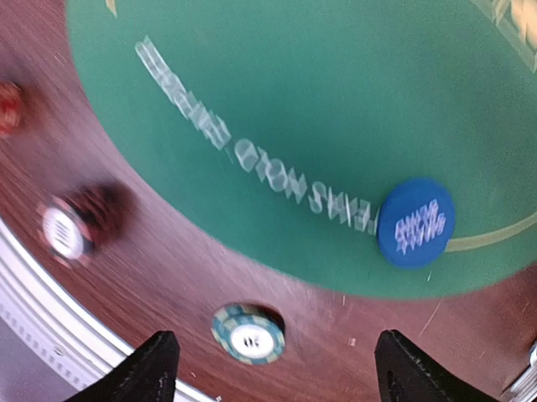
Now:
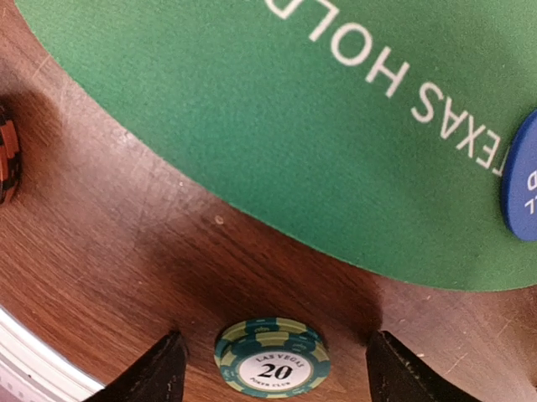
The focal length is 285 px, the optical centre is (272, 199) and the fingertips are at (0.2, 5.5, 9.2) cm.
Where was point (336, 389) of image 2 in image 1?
[298, 362]
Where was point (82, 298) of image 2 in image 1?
[148, 297]
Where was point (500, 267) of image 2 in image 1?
[390, 285]
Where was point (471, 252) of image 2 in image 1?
[362, 275]
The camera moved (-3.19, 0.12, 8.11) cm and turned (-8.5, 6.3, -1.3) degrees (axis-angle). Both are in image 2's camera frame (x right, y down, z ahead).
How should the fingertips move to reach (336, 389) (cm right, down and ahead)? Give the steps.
Match in image 1: (298, 362)
Lens distortion: noticeable, but triangulation still works here
Without the rotation = (298, 362) rotated by (8.5, -6.3, 1.3) degrees = (263, 310)
Shift in y = 310 − 389 = -79 px
Pixels from centre = 310 − 199 = 111 px
Depth = (focal length × move down − pixels from centre × move ahead) ÷ shift = (285 × 0.12 − 111 × 8.11) ÷ (-79) = (34.2 − 900.21) ÷ (-79) = -866.01 ÷ (-79) = 11.0 cm
Right of the camera ≈ 3.0 cm
Down from the camera ≈ 8.9 cm
From the fingertips = (right, down, depth) − fingertips = (3.0, 8.9, 11.0) − (0.2, 5.5, 9.2) = (2.8, 3.4, 1.8) cm
If I closed now, would that point be between the fingertips? no
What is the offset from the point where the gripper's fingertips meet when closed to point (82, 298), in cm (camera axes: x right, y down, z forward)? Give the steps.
Match in image 1: (148, 297)
Lens distortion: noticeable, but triangulation still works here
Without the rotation = (148, 297) rotated by (8.5, -6.3, 1.3) degrees = (113, 253)
Shift in y = 253 − 298 = -45 px
Pixels from centre = 253 − 199 = 54 px
Depth = (focal length × move down − pixels from centre × move ahead) ÷ shift = (285 × 0.12 − 54 × 8.11) ÷ (-45) = (34.2 − 437.94) ÷ (-45) = -403.74 ÷ (-45) = 9.0 cm
Right of the camera ≈ -7.5 cm
Down from the camera ≈ 3.9 cm
From the fingertips = (right, down, depth) − fingertips = (-7.5, 3.9, 9.0) − (0.2, 5.5, 9.2) = (-7.7, -1.6, -0.2) cm
If I closed now, would that point be between the fingertips? no
